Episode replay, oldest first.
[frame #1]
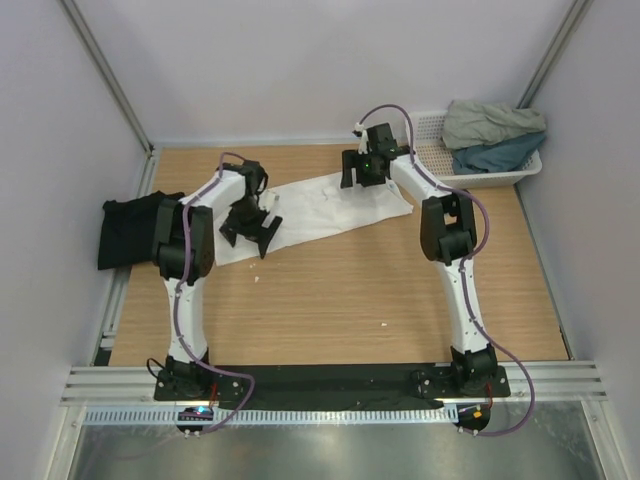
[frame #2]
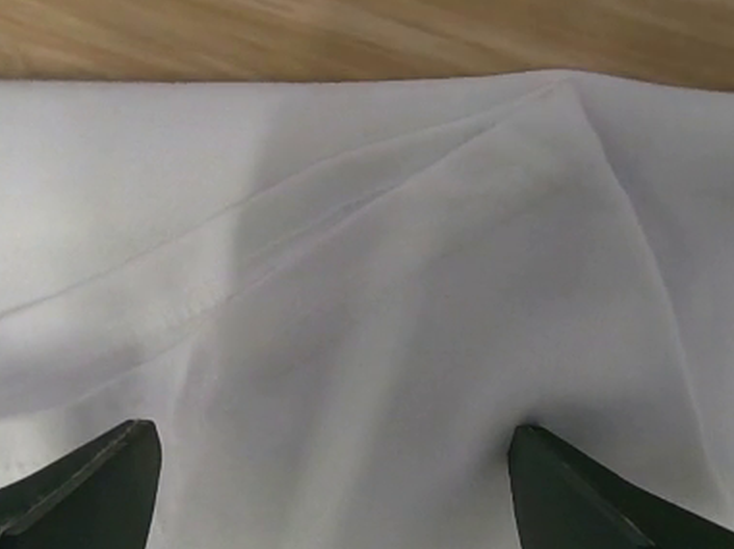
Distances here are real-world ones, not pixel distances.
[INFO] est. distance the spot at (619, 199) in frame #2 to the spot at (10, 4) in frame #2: 13.6 centimeters.
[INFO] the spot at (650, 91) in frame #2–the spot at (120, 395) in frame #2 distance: 12.4 centimeters.
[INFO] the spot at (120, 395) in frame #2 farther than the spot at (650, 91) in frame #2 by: 2.9 centimeters.
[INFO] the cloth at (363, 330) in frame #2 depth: 15.1 centimeters.
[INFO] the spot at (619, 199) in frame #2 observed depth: 14.0 centimeters.
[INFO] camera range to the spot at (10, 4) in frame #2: 16.9 centimeters.
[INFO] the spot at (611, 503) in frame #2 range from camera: 9.8 centimeters.
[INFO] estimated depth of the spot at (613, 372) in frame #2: 14.2 centimeters.
